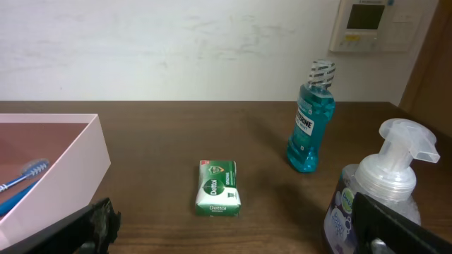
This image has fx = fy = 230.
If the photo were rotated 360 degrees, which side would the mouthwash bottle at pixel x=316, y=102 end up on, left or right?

right

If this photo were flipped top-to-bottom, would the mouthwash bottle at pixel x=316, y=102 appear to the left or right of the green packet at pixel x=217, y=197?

right

